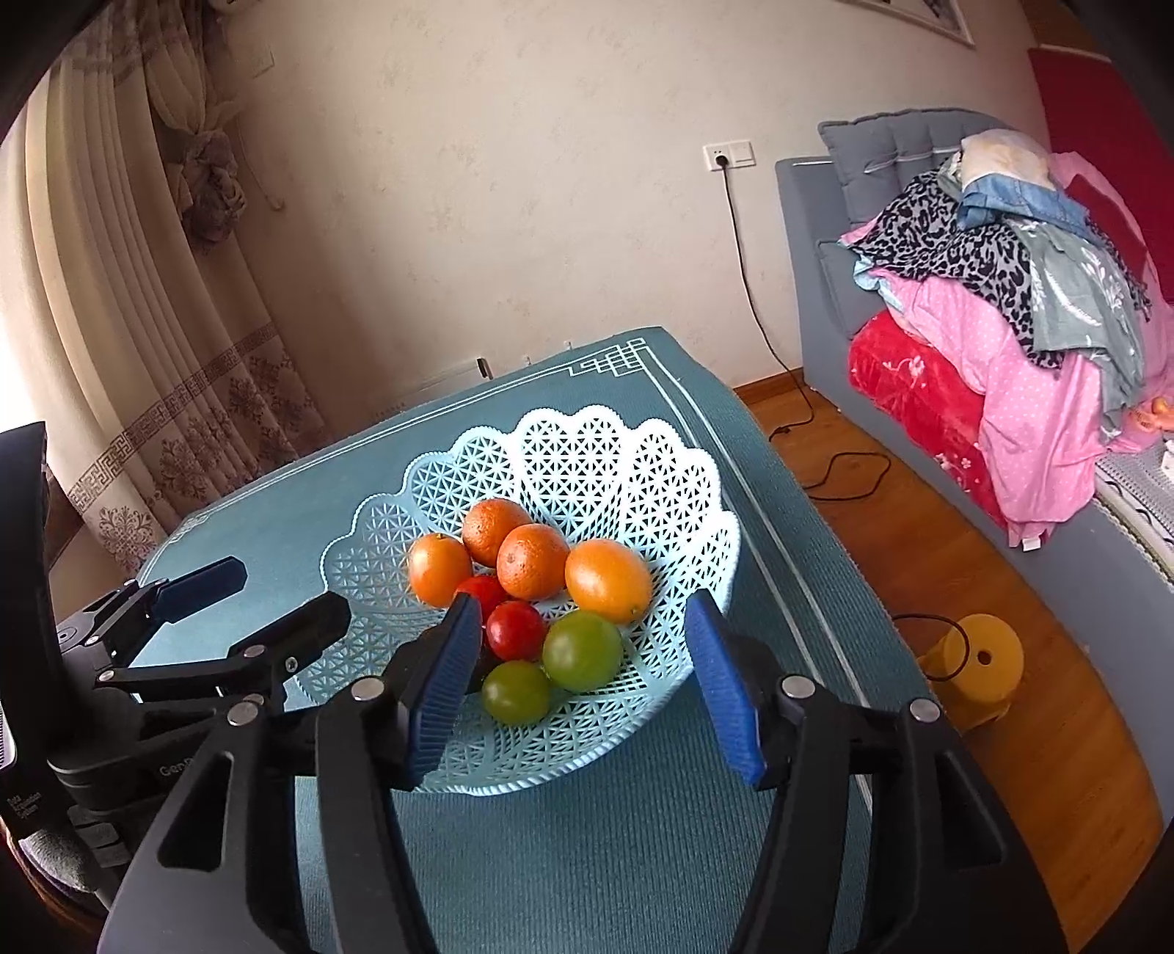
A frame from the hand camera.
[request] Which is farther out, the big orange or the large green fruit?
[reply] big orange
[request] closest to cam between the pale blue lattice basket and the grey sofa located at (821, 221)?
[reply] pale blue lattice basket
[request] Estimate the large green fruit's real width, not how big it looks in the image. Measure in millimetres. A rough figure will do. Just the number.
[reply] 32
